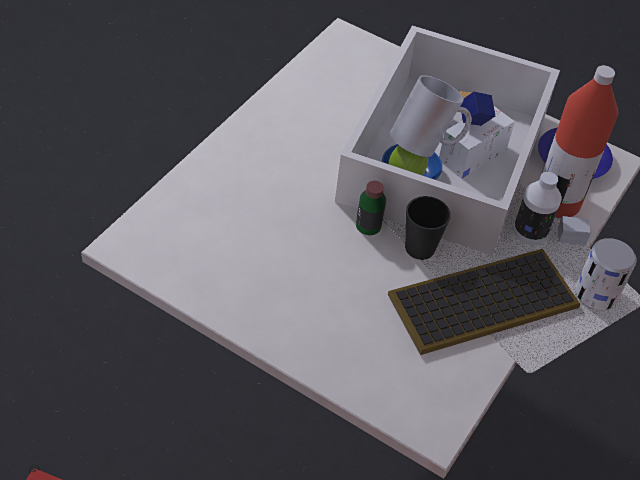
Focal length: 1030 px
What is the true 3D distance from the keyboard seen at (482, 301) to the surface at (451, 247) in metres?
0.13
From the camera, how far is the block seen at (574, 230) in metres?
1.82
The can seen at (605, 274) and the surface at (173, 478): which of them is farther from the lens?
surface at (173, 478)
Checking: how far is the keyboard seen at (482, 301) from my camera right now in metres?
1.73
Compare the depth of the surface at (522, 36) and the bottle seen at (371, 209). Which is farther?
surface at (522, 36)
Judging from the image, how far is the can seen at (605, 274) from the block seen at (574, 230) in metres?
0.16
